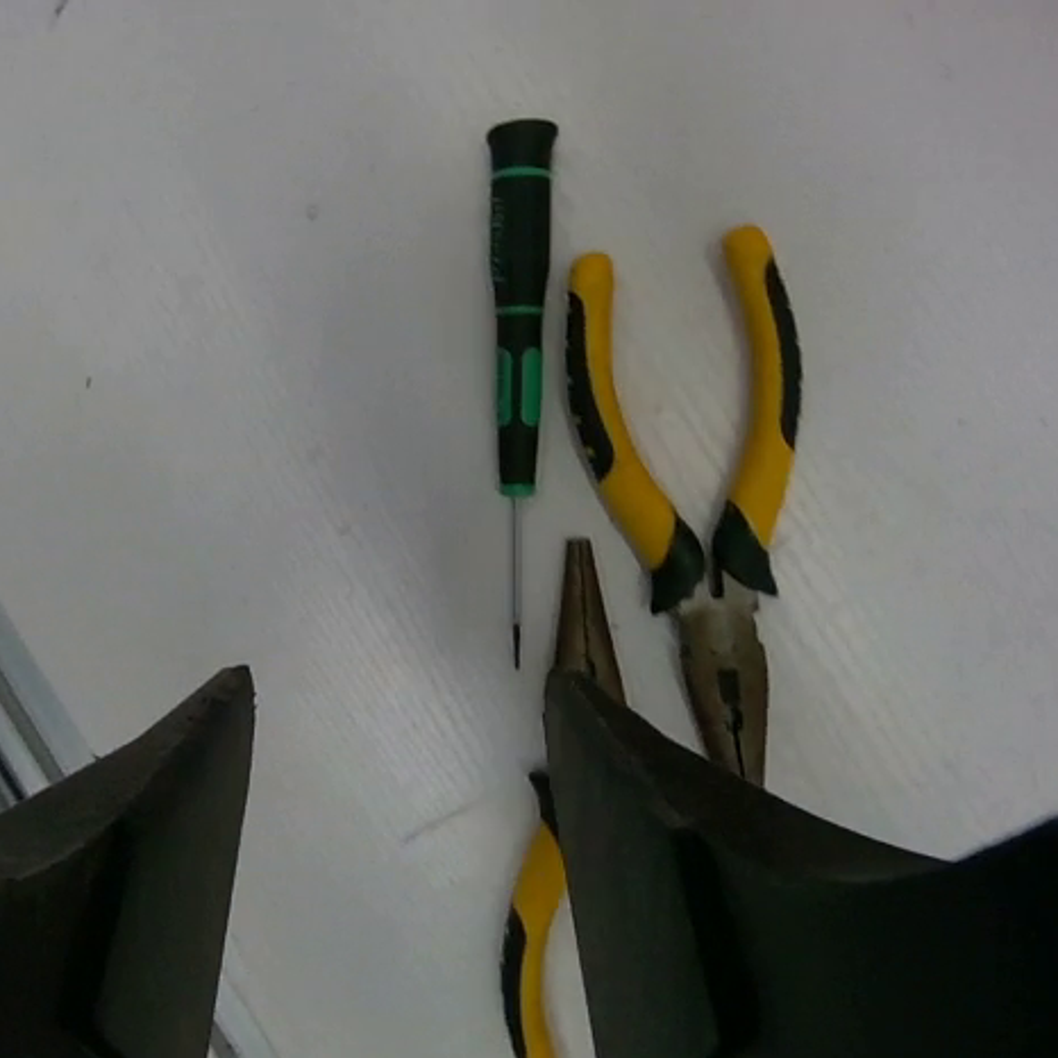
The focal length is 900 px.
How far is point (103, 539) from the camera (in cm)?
27.0
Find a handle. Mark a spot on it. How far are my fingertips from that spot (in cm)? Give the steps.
Where the fingertips would meet: pixel (394, 691), depth ≈ 14.9 cm
Handle: pixel (518, 141), depth ≈ 22.9 cm
Ahead = object depth - fingertip depth = 22.9 - 14.9 = 8.0 cm
Right of the fingertips ≈ 3.1 cm
Down from the fingertips ≈ -12.9 cm
Distance = √(ahead² + right² + down²) = √(8.0² + 3.1² + (-12.9)²) = 15.5 cm
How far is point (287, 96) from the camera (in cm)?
24.9
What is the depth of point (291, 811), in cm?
27.0
